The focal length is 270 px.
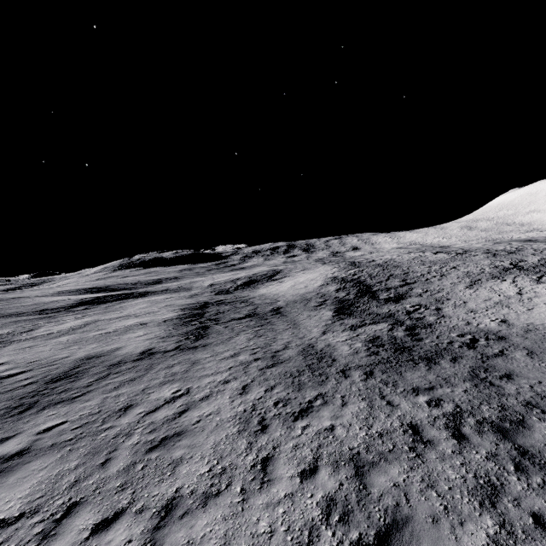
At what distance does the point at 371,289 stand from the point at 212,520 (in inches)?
1089

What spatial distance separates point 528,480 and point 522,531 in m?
1.42

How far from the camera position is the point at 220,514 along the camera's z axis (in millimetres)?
5270

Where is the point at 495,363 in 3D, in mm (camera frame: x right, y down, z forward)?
(9304, 3804, 11430)

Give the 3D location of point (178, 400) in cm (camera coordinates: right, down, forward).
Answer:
(-342, 462, 990)

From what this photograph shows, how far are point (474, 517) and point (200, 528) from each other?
16.3 ft

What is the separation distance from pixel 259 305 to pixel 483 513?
899 inches

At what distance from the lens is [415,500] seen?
5.29 meters

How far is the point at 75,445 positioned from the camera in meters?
7.77

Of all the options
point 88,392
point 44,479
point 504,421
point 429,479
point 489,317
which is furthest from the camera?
point 489,317

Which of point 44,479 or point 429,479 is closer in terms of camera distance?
point 429,479

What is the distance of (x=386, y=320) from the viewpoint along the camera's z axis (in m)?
20.0

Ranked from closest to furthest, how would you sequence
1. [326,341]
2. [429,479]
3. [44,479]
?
[429,479], [44,479], [326,341]

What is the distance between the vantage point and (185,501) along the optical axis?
564 cm

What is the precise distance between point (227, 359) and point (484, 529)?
10752 millimetres

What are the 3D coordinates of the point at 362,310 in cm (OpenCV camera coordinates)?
(759, 316, 2325)

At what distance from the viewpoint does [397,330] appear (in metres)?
17.3

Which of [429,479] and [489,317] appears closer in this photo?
[429,479]

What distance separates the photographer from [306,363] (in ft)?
41.0

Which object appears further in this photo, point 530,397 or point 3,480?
point 530,397

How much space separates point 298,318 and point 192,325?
8.30 metres

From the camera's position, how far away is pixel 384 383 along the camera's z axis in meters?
10.1

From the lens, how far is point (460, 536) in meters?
4.59
